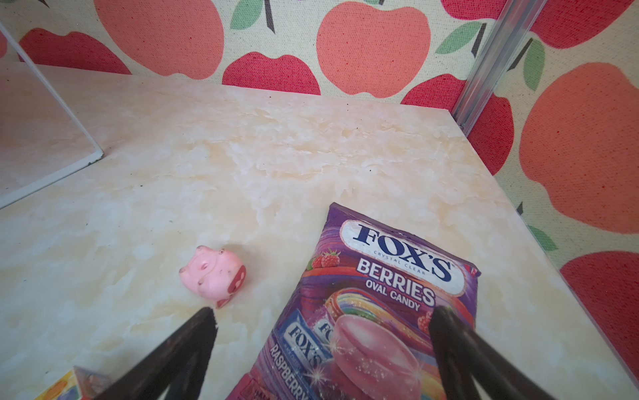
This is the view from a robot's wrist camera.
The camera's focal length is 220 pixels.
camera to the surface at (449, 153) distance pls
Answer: 0.318 meters from the camera.
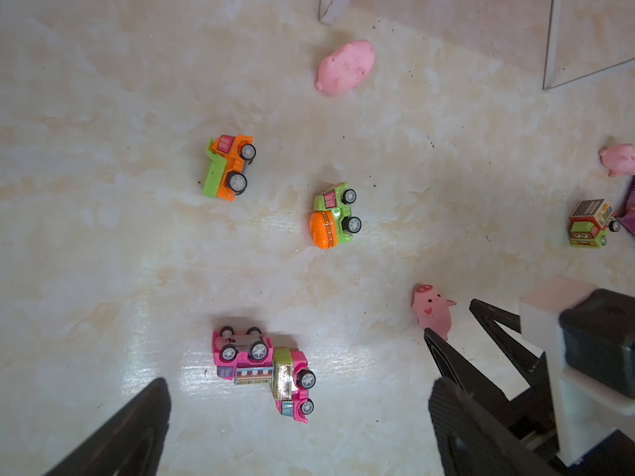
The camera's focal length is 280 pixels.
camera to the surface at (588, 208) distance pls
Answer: 0.362 meters from the camera.
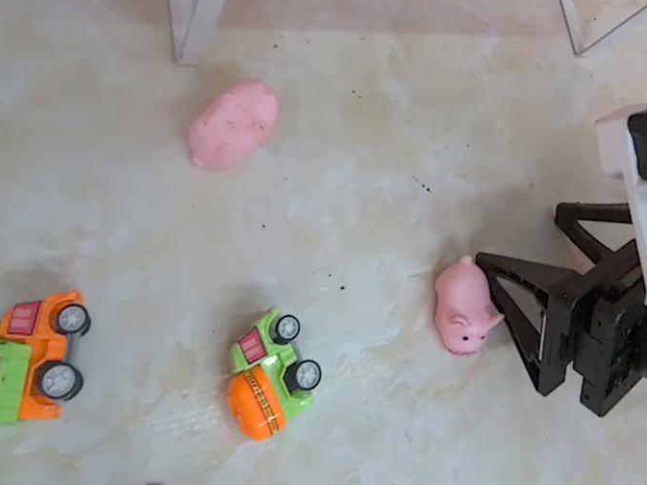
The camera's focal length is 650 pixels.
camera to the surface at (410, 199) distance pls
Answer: 0.388 meters from the camera.
